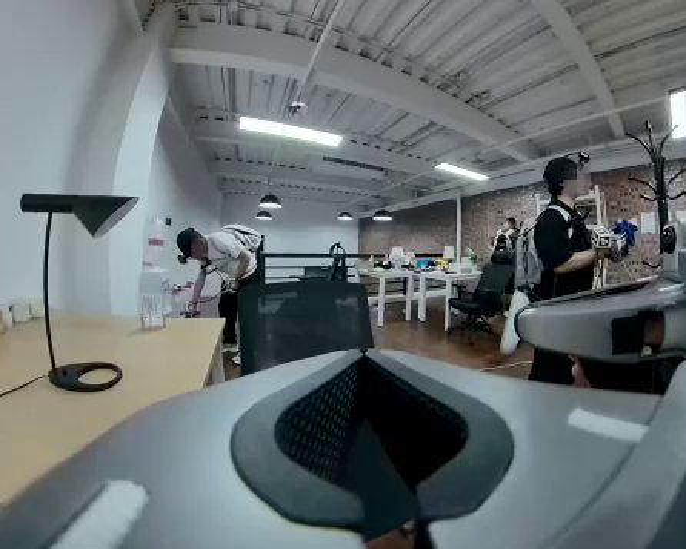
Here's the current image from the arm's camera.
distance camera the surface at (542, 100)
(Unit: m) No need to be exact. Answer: 1.79m
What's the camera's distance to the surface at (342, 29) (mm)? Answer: 1337mm
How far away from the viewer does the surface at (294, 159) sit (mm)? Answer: 4301mm
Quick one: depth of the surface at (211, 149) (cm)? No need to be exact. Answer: 376cm
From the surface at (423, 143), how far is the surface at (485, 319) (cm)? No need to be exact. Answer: 315cm
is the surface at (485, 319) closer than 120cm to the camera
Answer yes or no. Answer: No
